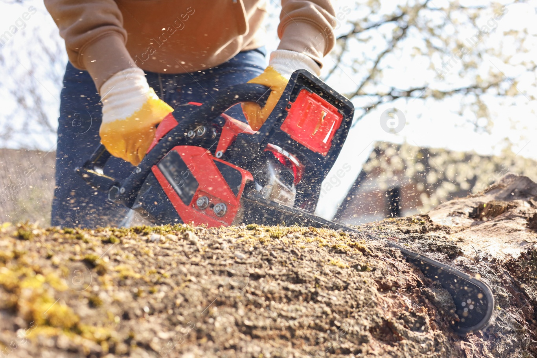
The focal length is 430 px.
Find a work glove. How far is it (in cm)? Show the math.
Pixel: (130, 115)
Opposite edges: (129, 160), (131, 67)
Size in pixels = √((131 - 129)² + (160 - 67)²) = 93 px
Physical size ≈ 13.7 cm
Distance from the camera = focal length · physical size / size in pixels = 430 · 13.7 / 93 = 63.3 cm
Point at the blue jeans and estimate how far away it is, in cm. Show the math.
Pixel: (89, 124)
Opposite edges: (53, 199), (262, 48)
Size in pixels = √((262 - 53)² + (199 - 48)²) = 258 px
Physical size ≈ 44.3 cm
Distance from the camera = focal length · physical size / size in pixels = 430 · 44.3 / 258 = 73.8 cm
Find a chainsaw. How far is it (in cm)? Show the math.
Pixel: (258, 173)
Opposite edges: (101, 145), (491, 293)
Size in pixels = √((491 - 101)² + (293 - 145)²) = 417 px
Physical size ≈ 56.4 cm
Distance from the camera = focal length · physical size / size in pixels = 430 · 56.4 / 417 = 58.2 cm
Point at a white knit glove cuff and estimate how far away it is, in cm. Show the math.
Pixel: (124, 94)
Opposite edges: (102, 118), (143, 70)
Size in pixels = √((143 - 102)² + (118 - 70)²) = 63 px
Physical size ≈ 9.2 cm
Distance from the camera = focal length · physical size / size in pixels = 430 · 9.2 / 63 = 62.8 cm
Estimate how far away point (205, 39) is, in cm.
72.4
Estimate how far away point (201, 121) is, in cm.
57.5
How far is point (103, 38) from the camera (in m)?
0.615
